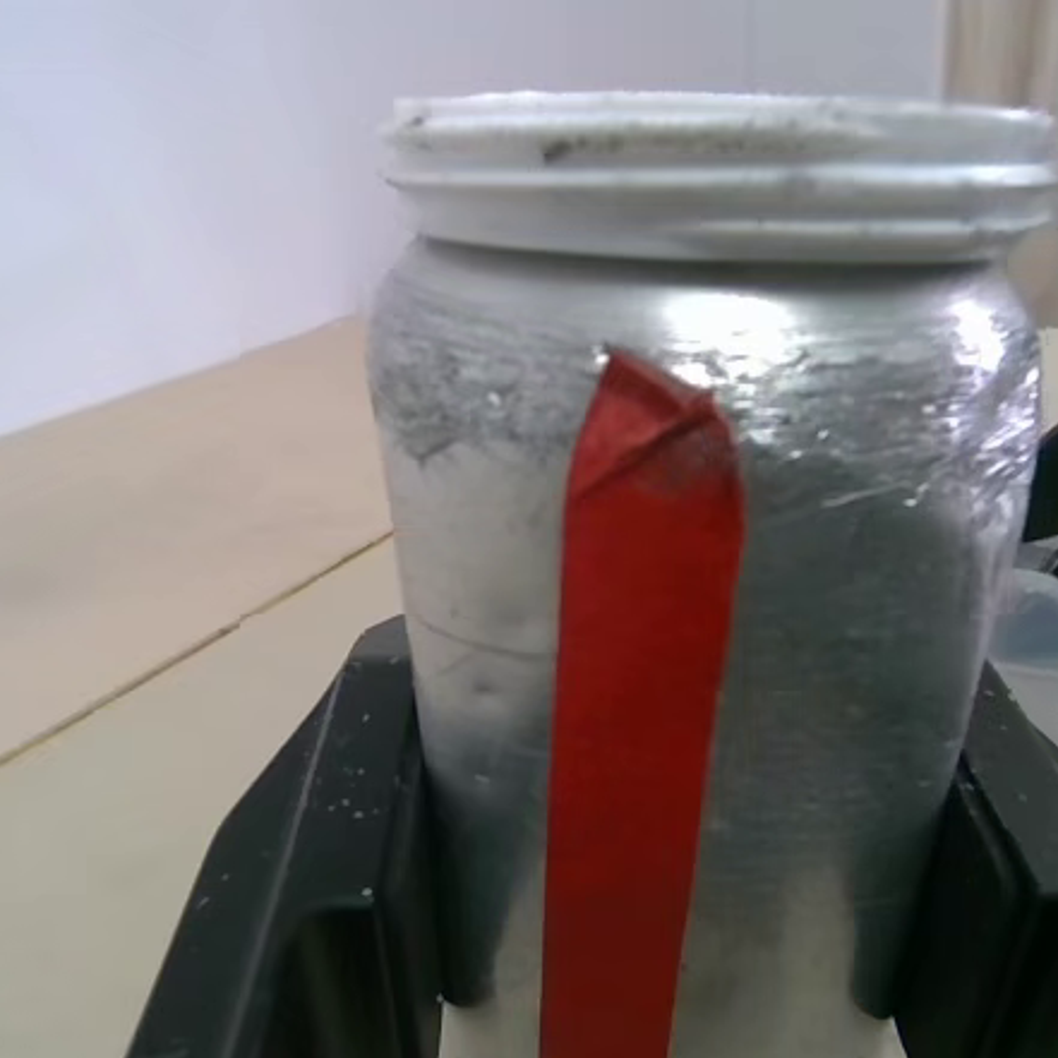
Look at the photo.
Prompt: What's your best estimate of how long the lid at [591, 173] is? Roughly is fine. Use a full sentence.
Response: Lengthwise, the lid at [591, 173] comes in at around 4 centimetres.

